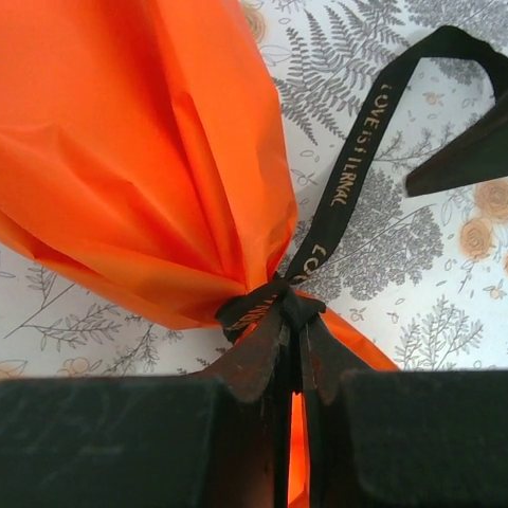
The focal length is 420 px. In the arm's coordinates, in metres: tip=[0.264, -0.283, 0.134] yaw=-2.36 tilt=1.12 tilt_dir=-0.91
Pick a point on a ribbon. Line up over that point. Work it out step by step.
Ribbon: at (348, 180)
Going straight down, the gripper lands at: (251, 326)
Gap right in the picture ~ 0.060 m
Gap up in the picture ~ 0.096 m
Picture right, in the arm's axes = (cos(yaw), sin(yaw)) = (cos(-2.36), sin(-2.36)) = (-0.710, -0.704)
Picture up, in the arm's axes = (-sin(yaw), cos(yaw)) = (0.704, -0.710)
Move = gap right * picture right + gap up * picture up = 0.060 * (-0.710, -0.704) + 0.096 * (0.704, -0.710) = (0.025, -0.110) m
New position = tip + move = (0.264, -0.283) + (0.025, -0.110) = (0.289, -0.393) m
Length of the move = sqrt(0.025**2 + (-0.110)**2) = 0.113 m
Lined up already (within 0.02 m)? 0.113 >= 0.02, so no
